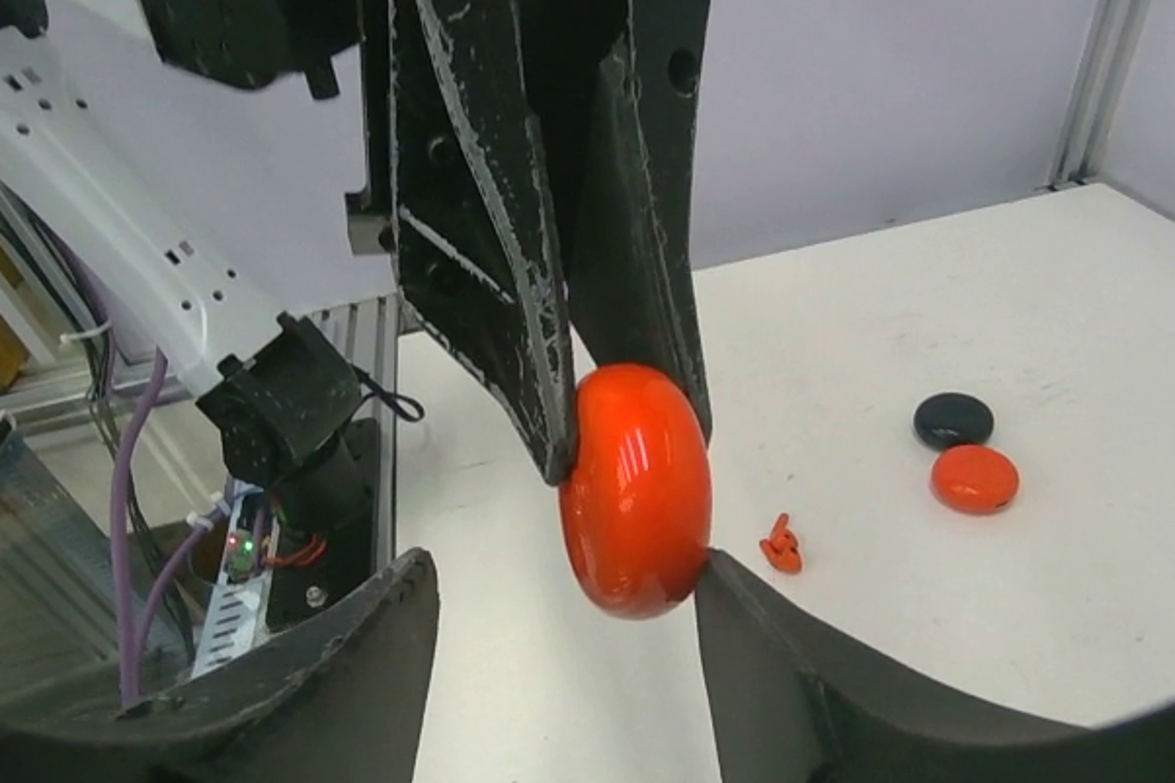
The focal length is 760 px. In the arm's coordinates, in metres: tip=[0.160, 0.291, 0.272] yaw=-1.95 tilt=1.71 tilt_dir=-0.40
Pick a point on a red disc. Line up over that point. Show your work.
Red disc: at (635, 498)
Where the gripper would land: (567, 563)
Gap right in the image ≈ 0.015 m
Gap up in the image ≈ -0.006 m, ignoring height (the point only appears above the landing spot because of the viewpoint)
Image right, in the arm's axes = (cos(yaw), sin(yaw)) = (cos(-1.95), sin(-1.95)) = (-0.370, -0.929)
Image up, in the arm's axes = (-sin(yaw), cos(yaw)) = (0.929, -0.370)
Move = gap right × image right + gap up × image up = 0.015 × (-0.370, -0.929) + (-0.006) × (0.929, -0.370) = (-0.011, -0.012) m
Target = tip + move = (0.160, 0.291) + (-0.011, -0.012) = (0.149, 0.279) m
Length of the move = √((-0.011)² + (-0.012)²) = 0.016 m
Already lined up (within 0.02 m)? 0.016 < 0.02, so yes
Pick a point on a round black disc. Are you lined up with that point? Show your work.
Round black disc: at (951, 420)
Where the gripper would land: (567, 563)
Gap right in the image ≈ 0.218 m
Gap up in the image ≈ 0.296 m
Image right, in the arm's axes = (cos(yaw), sin(yaw)) = (cos(-1.95), sin(-1.95)) = (-0.370, -0.929)
Image up, in the arm's axes = (-sin(yaw), cos(yaw)) = (0.929, -0.370)
Move = gap right × image right + gap up × image up = 0.218 × (-0.370, -0.929) + 0.296 × (0.929, -0.370) = (0.194, -0.312) m
Target = tip + move = (0.160, 0.291) + (0.194, -0.312) = (0.354, -0.021) m
Length of the move = √(0.194² + (-0.312)²) = 0.367 m
Lined up (within 0.02 m)? 0.367 ≥ 0.02, so no
